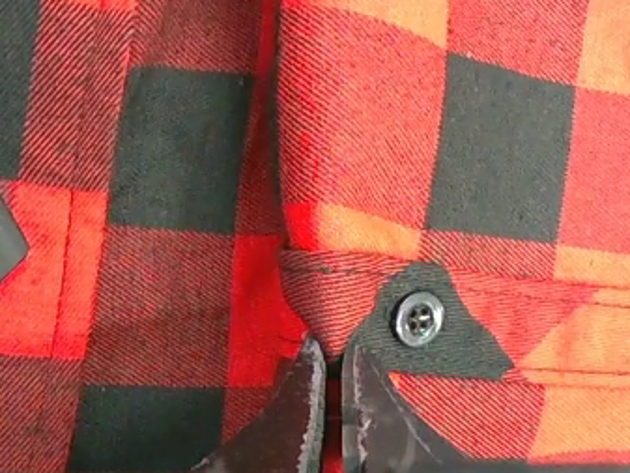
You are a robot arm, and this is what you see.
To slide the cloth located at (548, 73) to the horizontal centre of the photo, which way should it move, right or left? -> Left.
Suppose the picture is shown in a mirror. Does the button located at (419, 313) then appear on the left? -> Yes.
